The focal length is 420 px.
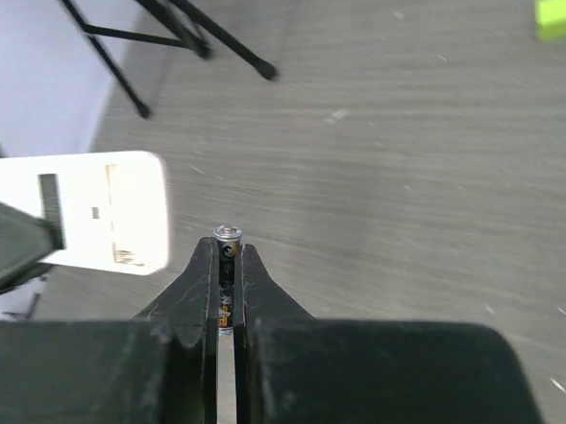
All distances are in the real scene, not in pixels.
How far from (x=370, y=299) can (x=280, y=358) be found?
36.6cm

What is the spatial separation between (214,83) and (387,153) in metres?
0.271

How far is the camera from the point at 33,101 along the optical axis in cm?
64.6

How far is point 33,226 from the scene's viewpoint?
18.6 centimetres

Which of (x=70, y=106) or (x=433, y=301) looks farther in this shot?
(x=70, y=106)

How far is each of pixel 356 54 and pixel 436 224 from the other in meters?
0.211

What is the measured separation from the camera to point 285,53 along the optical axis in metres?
0.514

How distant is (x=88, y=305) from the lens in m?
0.565

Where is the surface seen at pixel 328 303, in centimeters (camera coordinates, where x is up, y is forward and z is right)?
(-8.7, 40.3, 4.2)

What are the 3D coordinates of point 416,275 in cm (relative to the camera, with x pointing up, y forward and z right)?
(-5.5, 37.3, 11.4)

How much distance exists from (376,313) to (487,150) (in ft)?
0.558

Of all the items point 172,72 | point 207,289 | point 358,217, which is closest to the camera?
point 207,289

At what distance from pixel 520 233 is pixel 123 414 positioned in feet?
1.220

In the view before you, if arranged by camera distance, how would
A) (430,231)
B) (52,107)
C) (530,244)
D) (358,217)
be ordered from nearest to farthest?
(530,244) < (430,231) < (358,217) < (52,107)

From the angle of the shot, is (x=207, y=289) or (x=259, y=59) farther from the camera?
(x=259, y=59)

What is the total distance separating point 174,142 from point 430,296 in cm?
38.3

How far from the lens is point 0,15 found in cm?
58.4

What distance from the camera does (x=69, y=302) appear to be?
0.587 metres

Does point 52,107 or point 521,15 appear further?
point 52,107

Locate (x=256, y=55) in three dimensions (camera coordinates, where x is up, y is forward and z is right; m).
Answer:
(0.205, 0.538, -0.036)

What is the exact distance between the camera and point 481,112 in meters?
0.384

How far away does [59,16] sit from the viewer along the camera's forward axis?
2.156 ft

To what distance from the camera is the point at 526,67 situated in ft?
1.236
